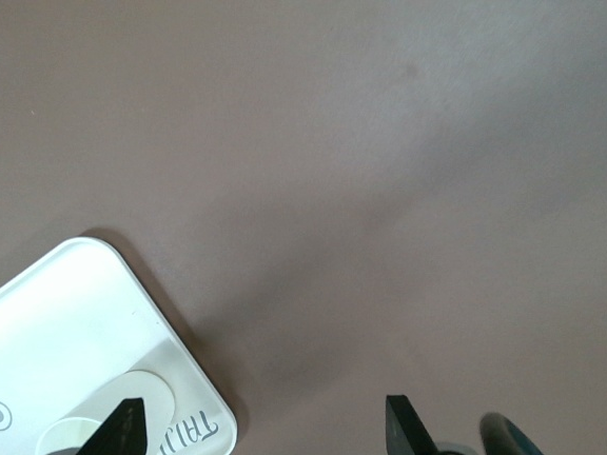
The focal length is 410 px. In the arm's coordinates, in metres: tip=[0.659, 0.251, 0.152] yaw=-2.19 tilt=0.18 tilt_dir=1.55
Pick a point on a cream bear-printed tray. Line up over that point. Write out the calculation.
Cream bear-printed tray: pixel (75, 323)
Going straight down, the gripper lands at: (305, 289)
Offset right in the image ≈ -0.193 m
Offset up in the image ≈ -0.034 m
Image right, in the arm's axes = (cos(yaw), sin(yaw)) = (cos(-2.19), sin(-2.19)) = (-0.580, -0.814)
Image up, in the arm's axes = (-sin(yaw), cos(yaw)) = (0.814, -0.580)
Move = offset right × image right + offset up × image up = -0.193 × (-0.580, -0.814) + (-0.034) × (0.814, -0.580) = (0.084, 0.177) m
Goal = tip + move = (0.659, 0.251) + (0.084, 0.177) = (0.743, 0.428) m
Length of the move = √(0.084² + 0.177²) = 0.196 m
Lined up before moving (within 0.02 m)? 0.196 ≥ 0.02, so no
